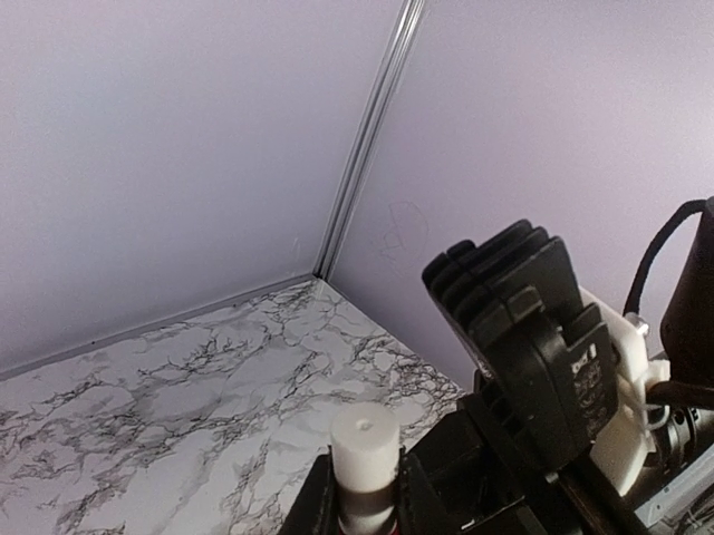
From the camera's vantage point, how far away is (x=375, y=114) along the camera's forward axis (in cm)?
72.2

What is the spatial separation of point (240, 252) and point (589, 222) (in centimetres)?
62.1

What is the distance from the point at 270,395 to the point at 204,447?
0.139m

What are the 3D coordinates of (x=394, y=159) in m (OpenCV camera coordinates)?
(0.062, -0.234, 0.743)

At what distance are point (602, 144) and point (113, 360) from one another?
835 millimetres

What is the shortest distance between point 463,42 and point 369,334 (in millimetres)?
597

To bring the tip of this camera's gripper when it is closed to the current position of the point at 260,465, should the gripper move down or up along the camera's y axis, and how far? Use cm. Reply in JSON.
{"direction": "down", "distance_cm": 19.6}

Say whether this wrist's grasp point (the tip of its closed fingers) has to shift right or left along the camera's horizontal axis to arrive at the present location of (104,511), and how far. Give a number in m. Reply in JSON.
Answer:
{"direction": "left", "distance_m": 0.299}

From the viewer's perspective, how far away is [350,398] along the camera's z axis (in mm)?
592

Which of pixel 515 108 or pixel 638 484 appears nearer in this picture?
pixel 638 484

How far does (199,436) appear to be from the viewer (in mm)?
441

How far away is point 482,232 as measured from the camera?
65.9 centimetres

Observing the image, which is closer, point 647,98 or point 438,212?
point 647,98

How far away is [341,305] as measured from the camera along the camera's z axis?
802 millimetres

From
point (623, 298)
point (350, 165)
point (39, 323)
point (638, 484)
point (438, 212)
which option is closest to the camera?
point (638, 484)

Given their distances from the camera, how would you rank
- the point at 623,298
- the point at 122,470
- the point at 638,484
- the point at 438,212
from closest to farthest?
the point at 638,484 → the point at 122,470 → the point at 623,298 → the point at 438,212

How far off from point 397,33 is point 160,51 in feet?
1.522

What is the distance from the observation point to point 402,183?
743 millimetres

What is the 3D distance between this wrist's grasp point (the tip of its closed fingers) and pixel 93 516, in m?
0.428

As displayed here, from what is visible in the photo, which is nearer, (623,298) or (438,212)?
(623,298)

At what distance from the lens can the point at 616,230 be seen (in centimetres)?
50.8

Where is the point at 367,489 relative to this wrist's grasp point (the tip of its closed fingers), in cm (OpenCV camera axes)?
(0.0, -0.5, -1.8)

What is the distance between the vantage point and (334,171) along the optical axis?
760 mm

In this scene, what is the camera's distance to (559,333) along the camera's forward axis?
5.5 centimetres

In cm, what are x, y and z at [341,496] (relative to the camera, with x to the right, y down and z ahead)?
(-0.5, 5.2, 7.8)

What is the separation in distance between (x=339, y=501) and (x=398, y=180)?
71.5 cm

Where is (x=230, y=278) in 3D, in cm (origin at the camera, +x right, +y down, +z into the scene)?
(-25.9, 0.6, 70.1)
